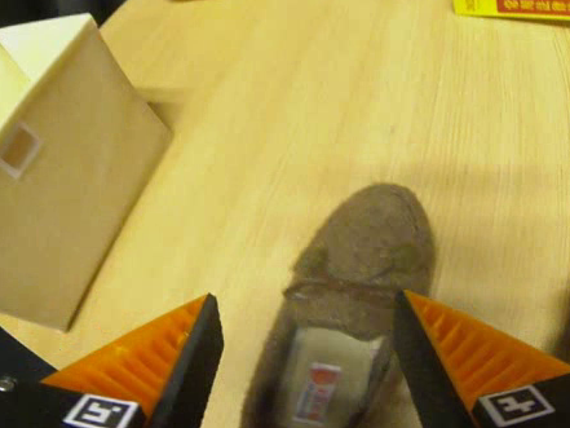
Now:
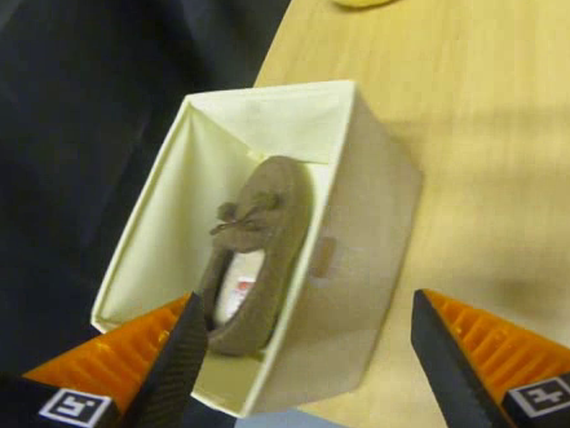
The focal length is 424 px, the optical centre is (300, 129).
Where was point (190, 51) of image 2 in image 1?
hidden
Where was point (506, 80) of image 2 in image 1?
[272, 64]
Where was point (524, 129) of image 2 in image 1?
[270, 105]
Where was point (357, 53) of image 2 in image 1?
[163, 34]
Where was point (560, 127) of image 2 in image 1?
[305, 105]
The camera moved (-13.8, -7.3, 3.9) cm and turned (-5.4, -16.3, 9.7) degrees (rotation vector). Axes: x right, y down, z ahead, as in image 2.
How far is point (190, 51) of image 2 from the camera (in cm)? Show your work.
In image 1: hidden, so can't triangulate
Depth by eye ≈ 100.9 cm
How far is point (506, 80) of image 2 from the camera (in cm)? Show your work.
In image 1: (272, 64)
Lens distortion: too large to triangulate
Depth by eye ≈ 41.6 cm
